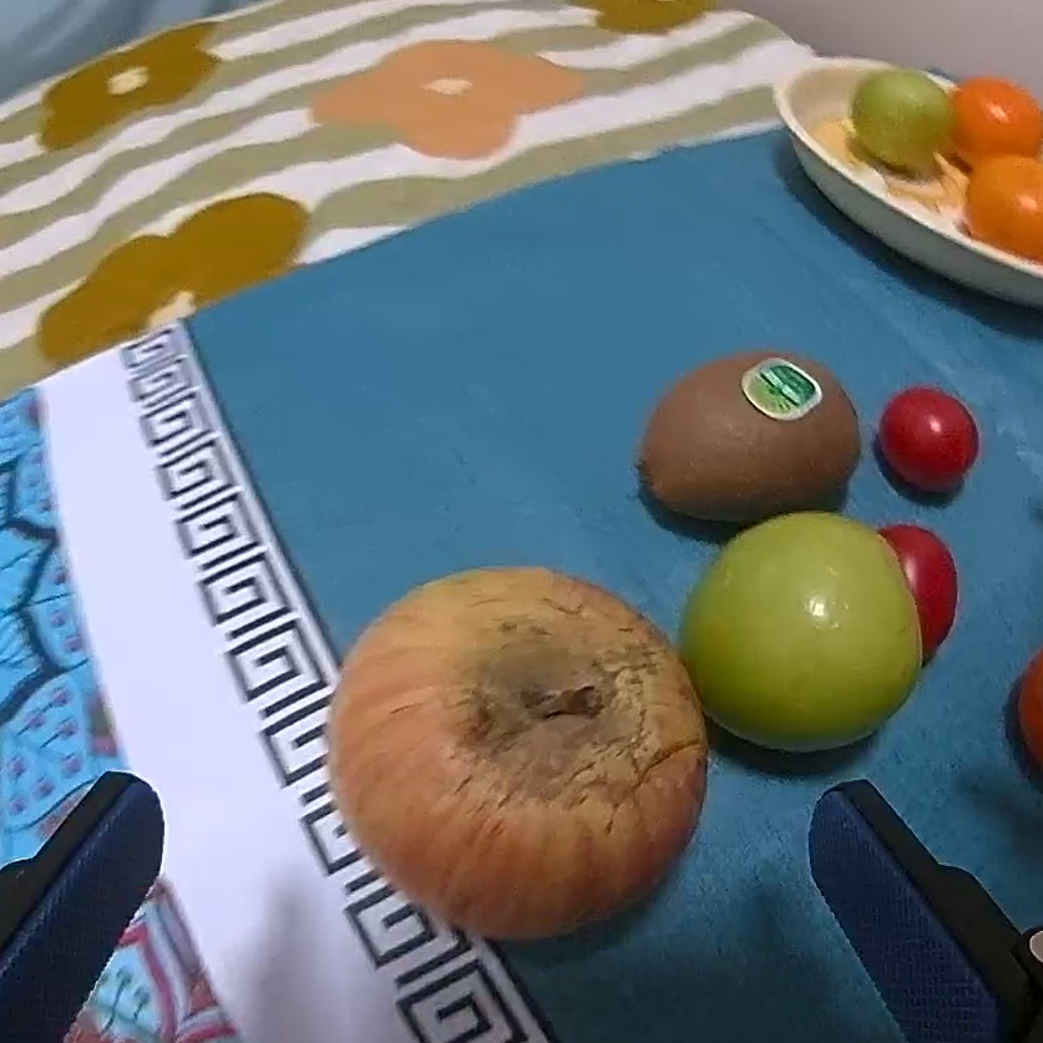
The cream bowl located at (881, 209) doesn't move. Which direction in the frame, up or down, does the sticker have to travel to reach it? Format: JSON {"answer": "up"}
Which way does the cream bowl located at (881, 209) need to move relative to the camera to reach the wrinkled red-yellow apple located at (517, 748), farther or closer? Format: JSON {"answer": "closer"}
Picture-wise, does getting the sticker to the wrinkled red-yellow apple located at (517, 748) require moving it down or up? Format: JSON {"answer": "down"}
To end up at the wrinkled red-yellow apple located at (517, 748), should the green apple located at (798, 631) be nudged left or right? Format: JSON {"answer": "left"}
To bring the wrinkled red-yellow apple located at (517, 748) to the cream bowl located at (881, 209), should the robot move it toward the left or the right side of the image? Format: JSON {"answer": "right"}
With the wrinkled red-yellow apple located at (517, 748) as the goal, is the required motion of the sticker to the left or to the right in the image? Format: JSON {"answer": "left"}
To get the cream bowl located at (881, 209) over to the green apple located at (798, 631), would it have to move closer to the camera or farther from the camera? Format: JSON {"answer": "closer"}
